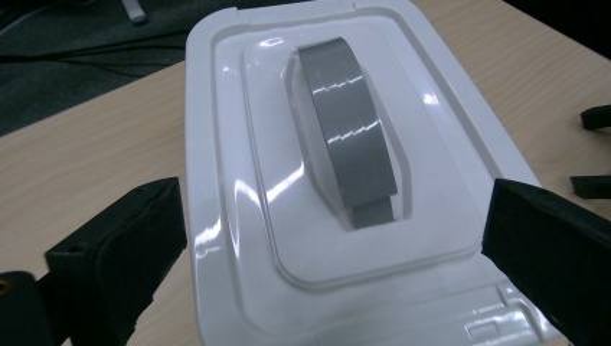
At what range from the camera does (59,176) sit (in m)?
0.31

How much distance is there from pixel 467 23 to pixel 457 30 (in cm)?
2.4

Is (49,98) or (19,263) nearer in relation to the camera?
(19,263)

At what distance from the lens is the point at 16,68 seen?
1.28 m

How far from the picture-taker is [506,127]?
1.115ft

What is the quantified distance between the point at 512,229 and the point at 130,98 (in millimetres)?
395

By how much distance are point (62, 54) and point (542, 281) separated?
5.703 feet

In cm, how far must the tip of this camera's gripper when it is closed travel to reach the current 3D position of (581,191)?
29.9

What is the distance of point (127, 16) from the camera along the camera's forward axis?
1447 mm

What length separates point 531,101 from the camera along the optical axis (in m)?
0.36

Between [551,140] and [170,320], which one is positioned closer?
[170,320]

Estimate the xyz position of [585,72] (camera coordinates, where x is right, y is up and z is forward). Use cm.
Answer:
(34.6, 12.4, 38.3)

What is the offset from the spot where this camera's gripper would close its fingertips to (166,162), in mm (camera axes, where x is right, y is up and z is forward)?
(-150, 19, 203)

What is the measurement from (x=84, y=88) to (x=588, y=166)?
1501 mm

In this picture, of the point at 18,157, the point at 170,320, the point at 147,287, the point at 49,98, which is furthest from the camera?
the point at 49,98

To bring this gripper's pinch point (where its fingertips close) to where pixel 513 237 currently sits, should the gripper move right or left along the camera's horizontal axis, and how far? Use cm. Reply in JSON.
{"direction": "right", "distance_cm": 4.3}

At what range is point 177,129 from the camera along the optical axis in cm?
33.7

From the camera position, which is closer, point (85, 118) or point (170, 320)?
point (170, 320)

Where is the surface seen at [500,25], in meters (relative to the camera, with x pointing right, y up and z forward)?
(0.269, 0.204, 0.428)

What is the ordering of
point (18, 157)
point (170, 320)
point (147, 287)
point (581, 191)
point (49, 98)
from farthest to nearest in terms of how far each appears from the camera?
point (49, 98) → point (18, 157) → point (581, 191) → point (170, 320) → point (147, 287)

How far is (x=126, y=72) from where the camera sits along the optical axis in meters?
1.26

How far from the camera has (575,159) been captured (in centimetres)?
31.9

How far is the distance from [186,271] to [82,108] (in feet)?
0.78

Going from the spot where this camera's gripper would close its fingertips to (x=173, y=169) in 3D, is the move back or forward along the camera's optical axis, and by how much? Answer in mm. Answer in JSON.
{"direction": "forward", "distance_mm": 198}

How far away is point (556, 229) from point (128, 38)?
5.452 feet

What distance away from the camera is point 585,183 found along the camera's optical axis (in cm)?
28.0

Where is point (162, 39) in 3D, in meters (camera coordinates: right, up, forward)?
(-0.628, 0.586, 1.362)
